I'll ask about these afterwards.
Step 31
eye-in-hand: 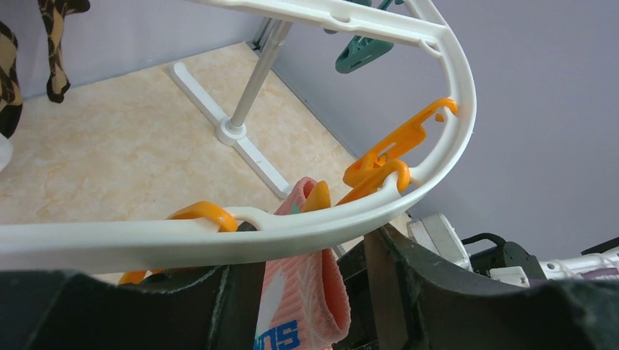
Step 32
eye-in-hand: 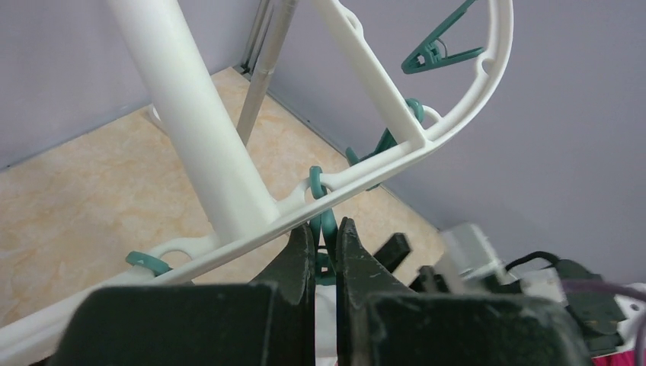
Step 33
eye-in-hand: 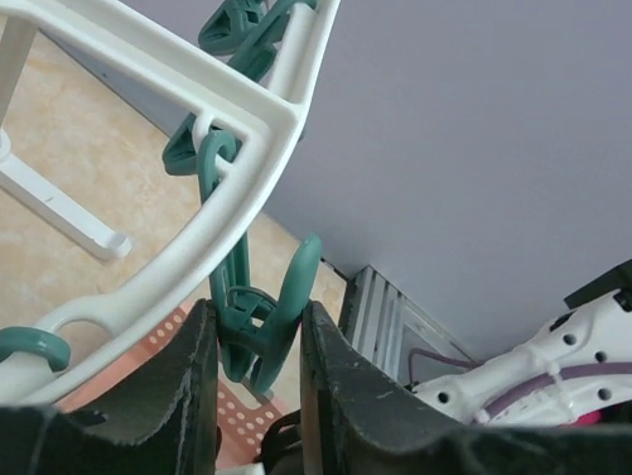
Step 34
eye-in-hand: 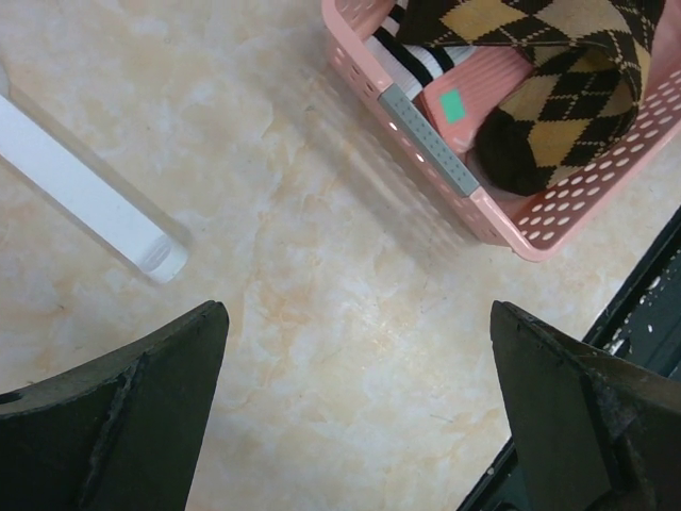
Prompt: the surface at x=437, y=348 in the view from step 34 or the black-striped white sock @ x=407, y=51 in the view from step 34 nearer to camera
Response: the black-striped white sock @ x=407, y=51 in the view from step 34

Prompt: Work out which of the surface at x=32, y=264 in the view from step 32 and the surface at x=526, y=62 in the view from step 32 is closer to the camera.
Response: the surface at x=32, y=264 in the view from step 32

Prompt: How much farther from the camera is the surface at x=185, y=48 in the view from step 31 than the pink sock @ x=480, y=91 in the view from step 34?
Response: 38.2 centimeters

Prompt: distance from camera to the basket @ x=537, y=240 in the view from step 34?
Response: 29.6 centimeters

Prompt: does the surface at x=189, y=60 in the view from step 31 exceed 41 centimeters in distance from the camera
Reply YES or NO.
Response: YES

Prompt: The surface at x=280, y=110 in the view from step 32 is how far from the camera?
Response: 78.1 centimeters

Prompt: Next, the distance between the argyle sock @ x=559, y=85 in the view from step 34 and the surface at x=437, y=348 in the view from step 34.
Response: 20.9 centimeters

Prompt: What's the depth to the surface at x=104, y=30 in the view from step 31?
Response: 51.6 centimeters

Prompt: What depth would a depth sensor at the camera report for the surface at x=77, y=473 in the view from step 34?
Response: 7.3 centimeters

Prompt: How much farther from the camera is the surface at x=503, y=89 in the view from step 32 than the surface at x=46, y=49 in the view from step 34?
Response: 29.5 centimeters

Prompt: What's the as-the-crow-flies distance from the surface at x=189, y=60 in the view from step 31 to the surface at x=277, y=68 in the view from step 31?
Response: 25.5 centimeters

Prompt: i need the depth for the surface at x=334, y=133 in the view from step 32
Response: 84.9 centimeters

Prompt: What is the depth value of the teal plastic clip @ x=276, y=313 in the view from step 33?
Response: 13.3 centimeters

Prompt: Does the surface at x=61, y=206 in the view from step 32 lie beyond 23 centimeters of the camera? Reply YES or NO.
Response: YES

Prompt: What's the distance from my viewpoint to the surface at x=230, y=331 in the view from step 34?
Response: 33.9 centimeters

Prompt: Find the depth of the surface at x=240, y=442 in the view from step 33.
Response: 56.5 centimeters

